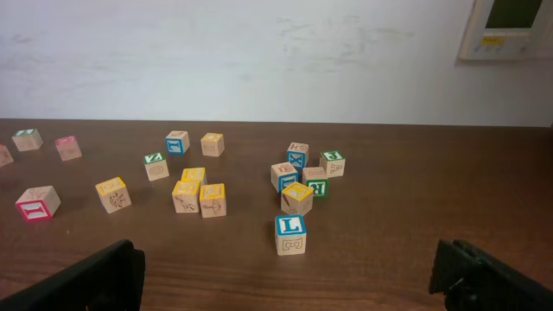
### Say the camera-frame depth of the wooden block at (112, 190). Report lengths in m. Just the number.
0.362

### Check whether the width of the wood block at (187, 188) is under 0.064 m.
Yes

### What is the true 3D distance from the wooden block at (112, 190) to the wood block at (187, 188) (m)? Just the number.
0.097

